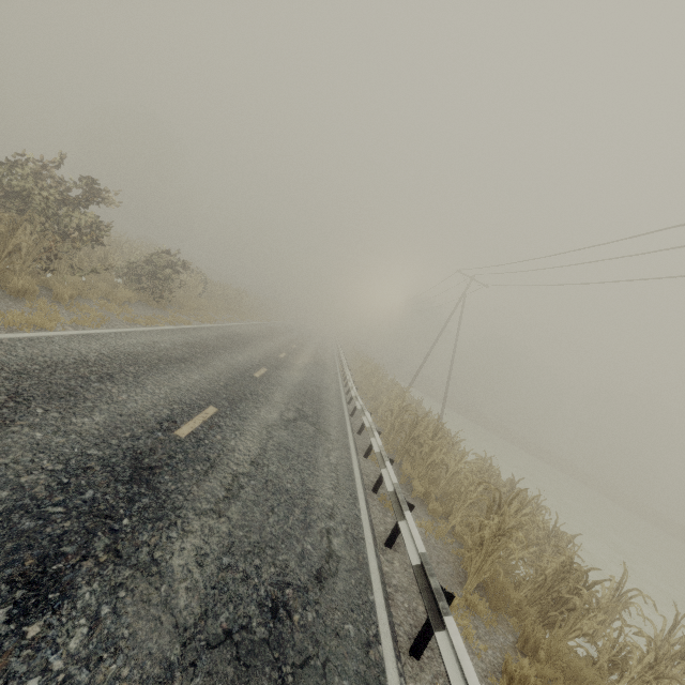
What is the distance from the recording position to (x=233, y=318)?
23.1 meters

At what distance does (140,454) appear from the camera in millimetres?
4680

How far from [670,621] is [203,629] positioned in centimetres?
1819

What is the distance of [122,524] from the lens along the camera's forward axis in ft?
11.5

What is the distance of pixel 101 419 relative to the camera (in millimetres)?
4992

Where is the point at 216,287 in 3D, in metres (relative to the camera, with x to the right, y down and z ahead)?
(-9.33, -4.09, 25.42)

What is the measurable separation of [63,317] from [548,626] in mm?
12216

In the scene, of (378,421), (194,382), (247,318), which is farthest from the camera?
(247,318)

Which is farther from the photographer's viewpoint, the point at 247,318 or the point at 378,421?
the point at 247,318

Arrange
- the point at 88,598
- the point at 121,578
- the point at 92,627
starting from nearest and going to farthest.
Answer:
the point at 92,627, the point at 88,598, the point at 121,578

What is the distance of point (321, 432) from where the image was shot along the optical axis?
31.6ft

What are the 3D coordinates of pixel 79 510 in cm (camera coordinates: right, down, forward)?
(-261, 167, 341)

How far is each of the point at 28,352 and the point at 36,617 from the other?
4987 millimetres

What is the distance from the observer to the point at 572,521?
68.4 feet

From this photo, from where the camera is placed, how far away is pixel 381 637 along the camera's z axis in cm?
400

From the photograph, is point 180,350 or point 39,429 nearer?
point 39,429

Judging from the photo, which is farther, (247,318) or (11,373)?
(247,318)

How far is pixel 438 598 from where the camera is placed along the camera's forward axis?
12.6 ft

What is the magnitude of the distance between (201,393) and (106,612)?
5.34 m

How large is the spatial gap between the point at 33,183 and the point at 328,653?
12.4 metres

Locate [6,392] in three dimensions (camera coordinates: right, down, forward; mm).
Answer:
(-4470, 663, 4562)
